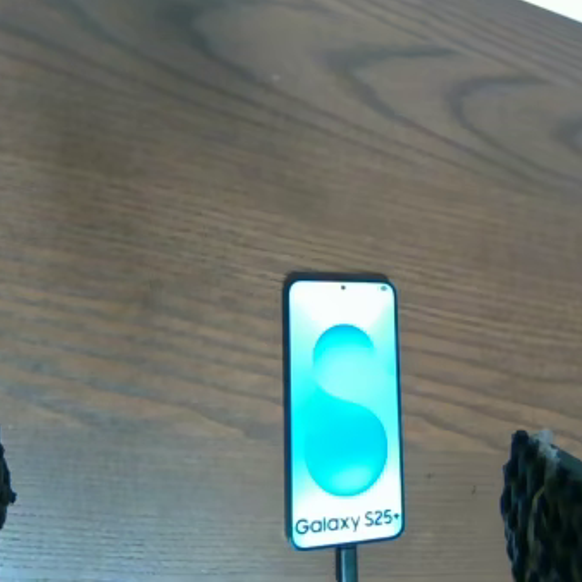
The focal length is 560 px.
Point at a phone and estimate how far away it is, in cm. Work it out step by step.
Pixel: (343, 407)
Opposite edges: (338, 275), (346, 543)
Span in the image = √((346 − 338)² + (543 − 275)²) = 268 px
True span ≈ 15.8 cm
Depth = focal length × true span / span in the image = 560 × 15.8 / 268 = 33.0 cm
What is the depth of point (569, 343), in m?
0.41
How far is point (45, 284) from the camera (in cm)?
29.8
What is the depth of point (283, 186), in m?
0.35
